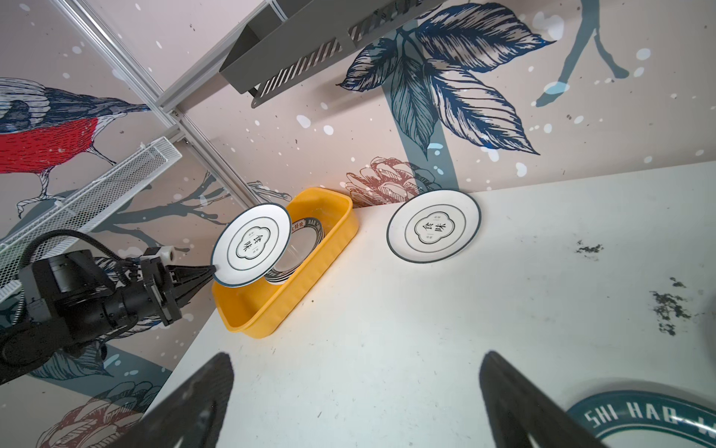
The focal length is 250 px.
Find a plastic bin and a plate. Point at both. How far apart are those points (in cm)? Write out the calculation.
Plastic bin: at (322, 204), depth: about 68.6 cm
Plate: at (433, 224), depth: about 49.5 cm
Difference across the image: about 25.1 cm
Depth difference = 68.6 - 49.5 = 19.1 cm
Total distance = sqrt(difference across the image^2 + depth difference^2) = sqrt(25.1^2 + 19.1^2) = 31.5 cm
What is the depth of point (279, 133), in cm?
61.9
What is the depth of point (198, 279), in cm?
45.2
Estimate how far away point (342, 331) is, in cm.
43.5
